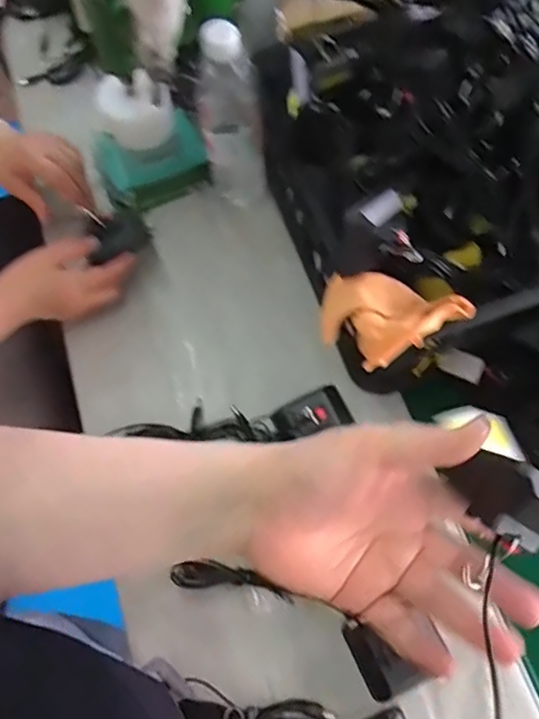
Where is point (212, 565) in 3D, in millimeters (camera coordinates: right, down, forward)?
(-54, 195, 537)

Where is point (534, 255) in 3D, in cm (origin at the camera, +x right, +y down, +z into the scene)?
(24.6, -9.7, 52.8)

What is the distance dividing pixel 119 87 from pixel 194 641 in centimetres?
60.6

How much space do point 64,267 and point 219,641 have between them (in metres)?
0.418

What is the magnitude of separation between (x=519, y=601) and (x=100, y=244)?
0.552 m

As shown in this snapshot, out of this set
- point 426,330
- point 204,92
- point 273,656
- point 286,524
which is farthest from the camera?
point 204,92

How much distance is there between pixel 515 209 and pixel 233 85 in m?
0.326

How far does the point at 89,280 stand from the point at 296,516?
0.458 m

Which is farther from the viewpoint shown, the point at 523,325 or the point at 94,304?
the point at 94,304

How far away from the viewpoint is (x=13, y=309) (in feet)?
2.004

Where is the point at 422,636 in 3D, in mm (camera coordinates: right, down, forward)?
(72, 131, 269)

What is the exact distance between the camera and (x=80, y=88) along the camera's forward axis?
91.5 centimetres

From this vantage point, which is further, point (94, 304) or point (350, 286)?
point (94, 304)

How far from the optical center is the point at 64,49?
906mm

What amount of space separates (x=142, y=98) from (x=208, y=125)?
0.313 feet

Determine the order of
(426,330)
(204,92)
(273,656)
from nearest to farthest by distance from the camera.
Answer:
(426,330), (273,656), (204,92)

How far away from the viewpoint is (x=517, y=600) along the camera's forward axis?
0.879 ft

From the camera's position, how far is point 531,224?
524 mm

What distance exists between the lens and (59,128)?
3.109ft

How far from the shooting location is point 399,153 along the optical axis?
0.558 metres

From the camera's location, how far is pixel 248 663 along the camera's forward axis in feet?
1.734

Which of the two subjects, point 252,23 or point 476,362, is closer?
point 476,362

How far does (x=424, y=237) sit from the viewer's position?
1.950 ft
